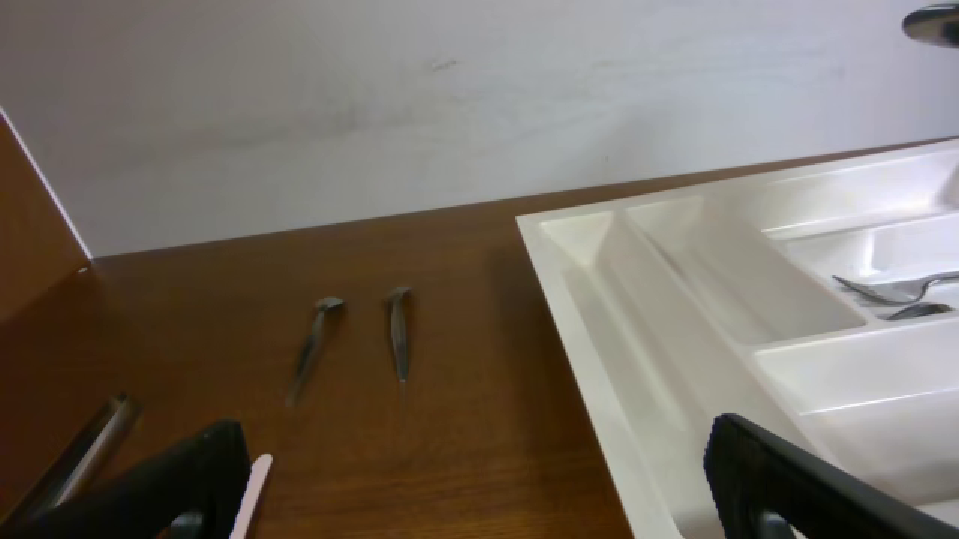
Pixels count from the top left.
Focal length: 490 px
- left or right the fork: Right
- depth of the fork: 35.7 centimeters
